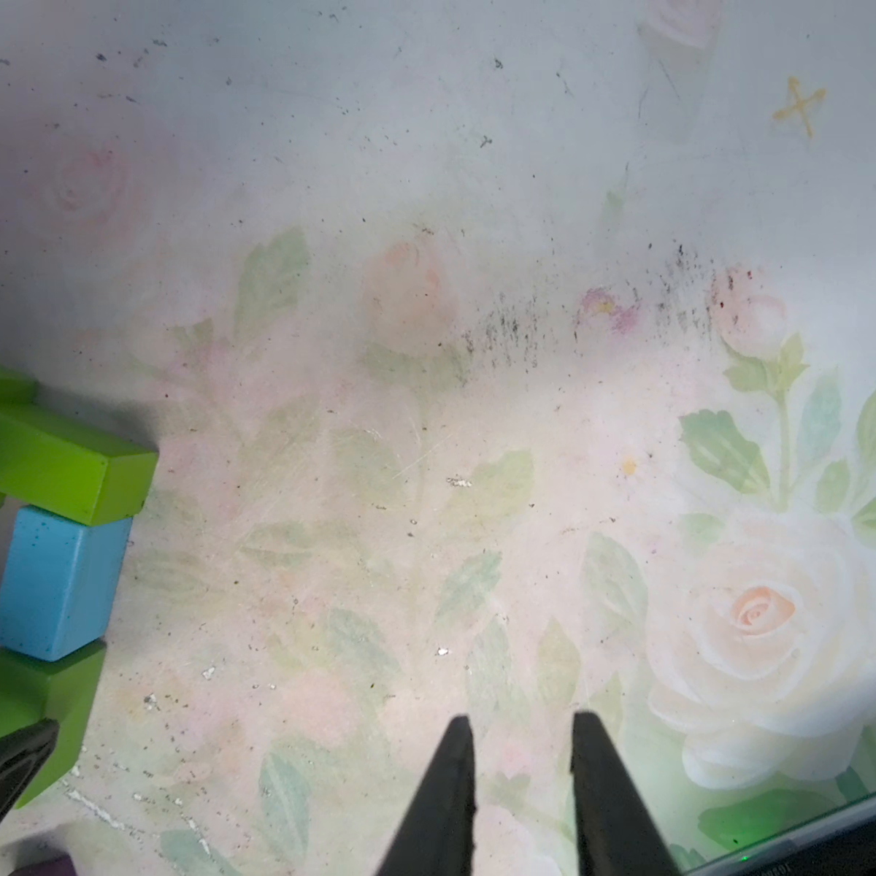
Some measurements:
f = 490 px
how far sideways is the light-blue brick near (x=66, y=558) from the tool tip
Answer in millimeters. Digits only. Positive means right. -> -191
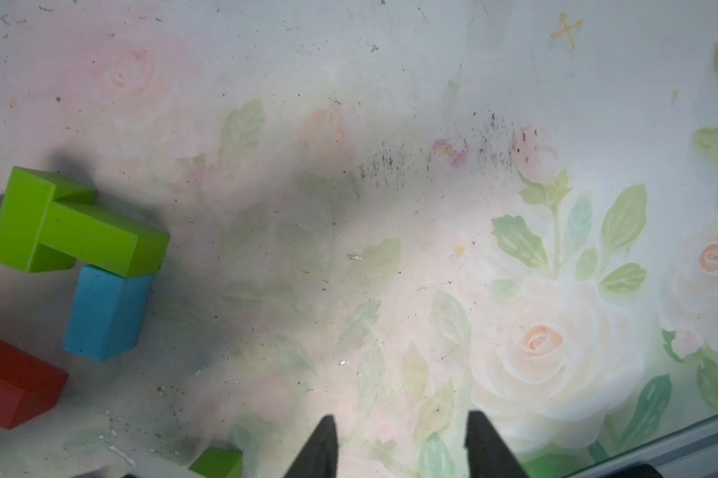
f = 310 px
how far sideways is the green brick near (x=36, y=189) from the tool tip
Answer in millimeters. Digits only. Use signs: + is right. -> -242
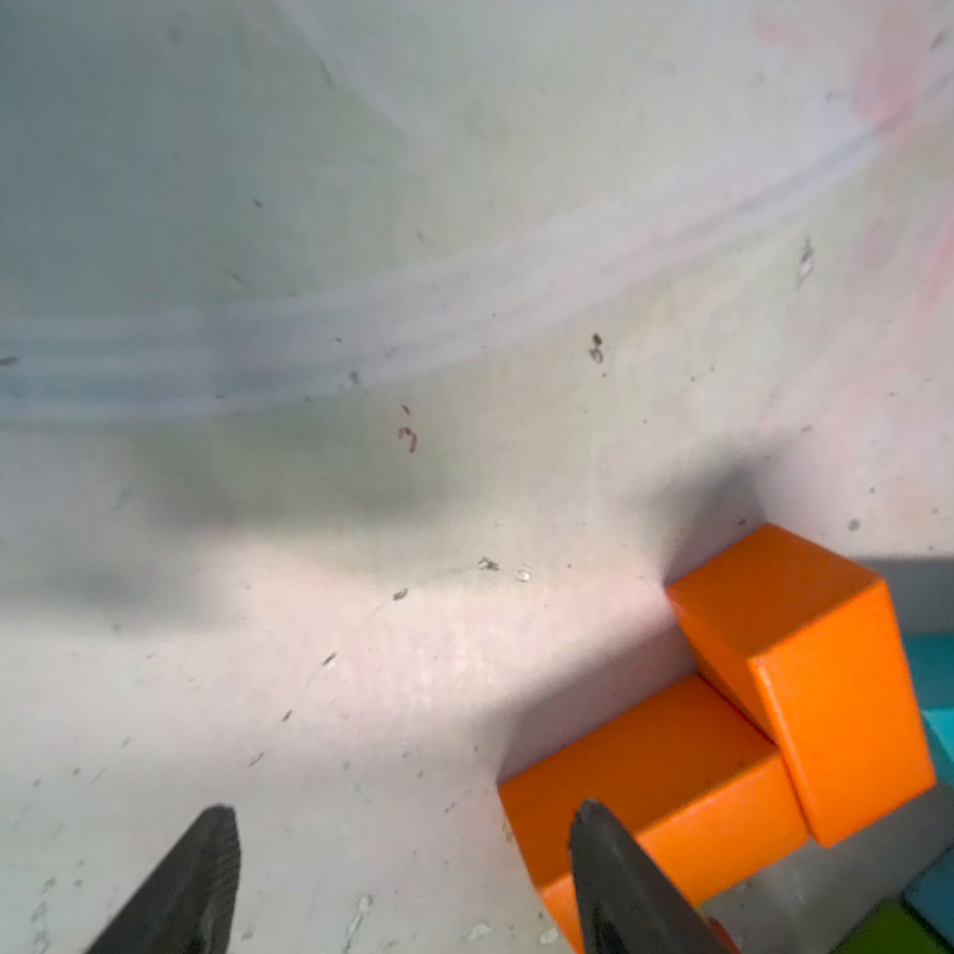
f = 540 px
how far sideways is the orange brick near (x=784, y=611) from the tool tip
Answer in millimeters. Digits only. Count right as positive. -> +77
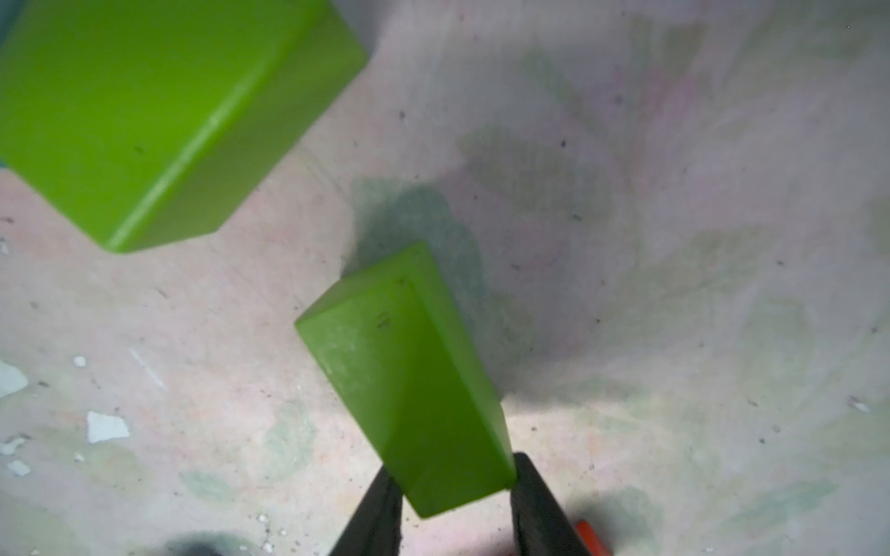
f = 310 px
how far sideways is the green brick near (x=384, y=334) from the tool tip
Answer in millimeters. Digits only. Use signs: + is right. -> -14
